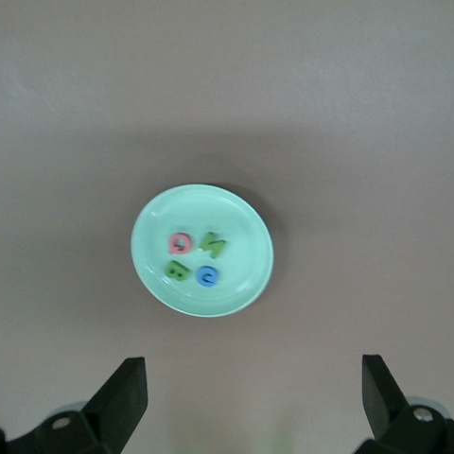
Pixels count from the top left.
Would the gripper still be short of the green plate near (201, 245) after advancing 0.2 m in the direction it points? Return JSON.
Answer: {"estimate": true}
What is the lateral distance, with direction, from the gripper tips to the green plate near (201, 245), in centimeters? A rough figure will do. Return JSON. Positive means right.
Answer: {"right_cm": -10}
